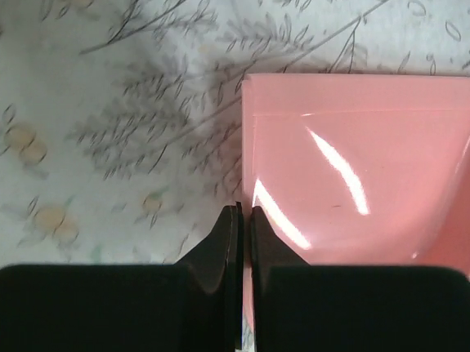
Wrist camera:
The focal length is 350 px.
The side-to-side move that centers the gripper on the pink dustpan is 64 millimeters right.
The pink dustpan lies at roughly 177 millimeters from the camera.
